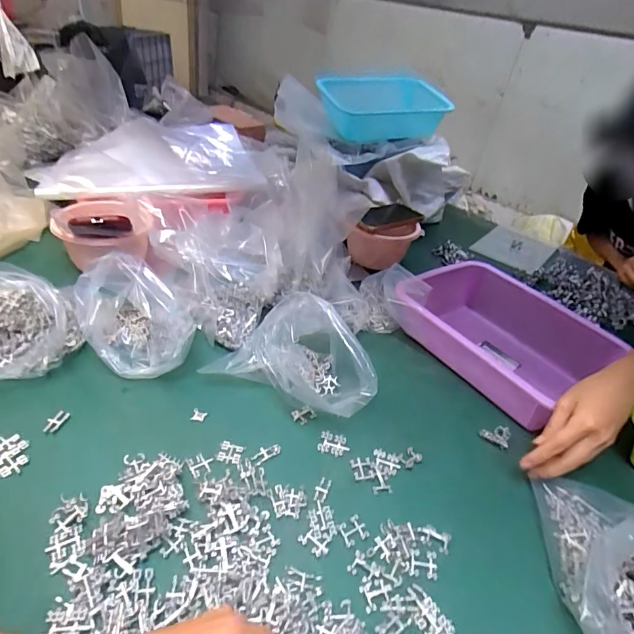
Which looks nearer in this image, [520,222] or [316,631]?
[316,631]

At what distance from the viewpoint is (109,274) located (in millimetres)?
562

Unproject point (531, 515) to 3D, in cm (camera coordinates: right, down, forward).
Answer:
(23.0, 21.3, 46.8)

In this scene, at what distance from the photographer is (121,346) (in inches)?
23.65

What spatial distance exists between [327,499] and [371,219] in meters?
0.547

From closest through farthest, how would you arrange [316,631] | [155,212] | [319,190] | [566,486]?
[316,631]
[566,486]
[155,212]
[319,190]

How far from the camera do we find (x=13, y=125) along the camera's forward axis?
1.060 metres

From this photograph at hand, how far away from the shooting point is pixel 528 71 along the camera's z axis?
1.518 m

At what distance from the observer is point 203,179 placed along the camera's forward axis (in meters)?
0.864

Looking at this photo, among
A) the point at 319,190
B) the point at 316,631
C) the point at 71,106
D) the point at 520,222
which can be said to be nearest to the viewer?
the point at 316,631

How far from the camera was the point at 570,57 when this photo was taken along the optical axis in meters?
1.422

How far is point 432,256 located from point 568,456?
21.99 inches

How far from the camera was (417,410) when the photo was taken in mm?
575

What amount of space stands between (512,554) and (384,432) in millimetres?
179

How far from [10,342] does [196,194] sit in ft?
1.353

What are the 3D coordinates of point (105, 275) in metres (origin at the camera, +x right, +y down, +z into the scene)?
(-0.270, -0.052, 0.558)

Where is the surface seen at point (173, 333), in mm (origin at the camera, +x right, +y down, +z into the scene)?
(-200, 23, 608)

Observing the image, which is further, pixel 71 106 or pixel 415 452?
pixel 71 106

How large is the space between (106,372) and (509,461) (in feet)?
1.688

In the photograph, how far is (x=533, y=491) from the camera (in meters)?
0.489

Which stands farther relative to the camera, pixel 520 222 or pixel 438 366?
pixel 520 222

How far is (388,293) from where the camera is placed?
678mm

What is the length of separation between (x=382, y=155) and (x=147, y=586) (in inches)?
31.66
